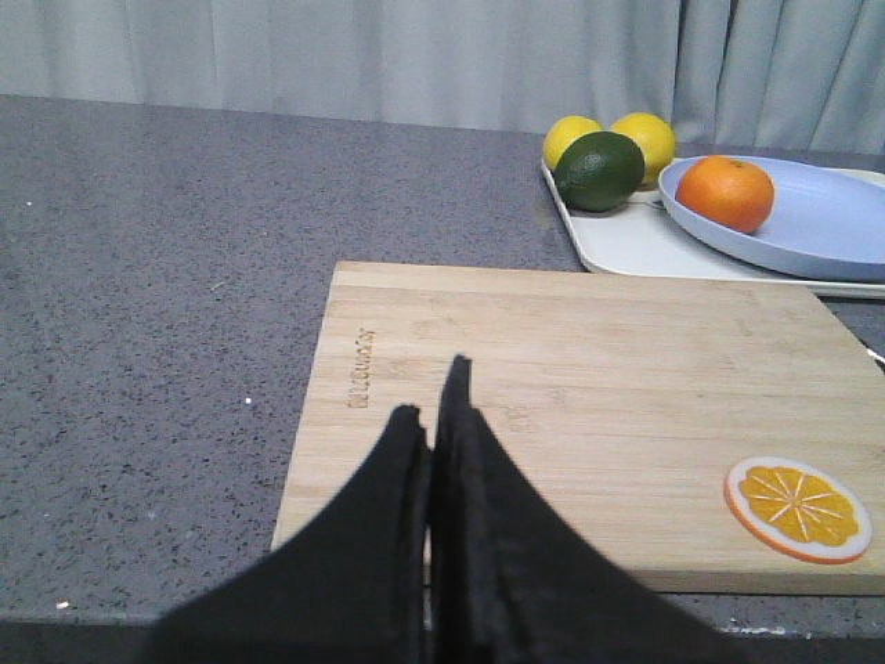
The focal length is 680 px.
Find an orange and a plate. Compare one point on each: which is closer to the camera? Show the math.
Orange: at (726, 190), depth ≈ 53.6 cm
Plate: at (822, 231), depth ≈ 60.6 cm
Compare the depths: 53.6 < 60.6
Closer to the camera: orange
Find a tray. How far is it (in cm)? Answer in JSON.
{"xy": [638, 241], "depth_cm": 56.3}
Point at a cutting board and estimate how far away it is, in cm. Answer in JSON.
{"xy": [625, 388], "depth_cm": 36.1}
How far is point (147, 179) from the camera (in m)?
0.60
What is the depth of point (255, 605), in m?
0.06
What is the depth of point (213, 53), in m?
0.76
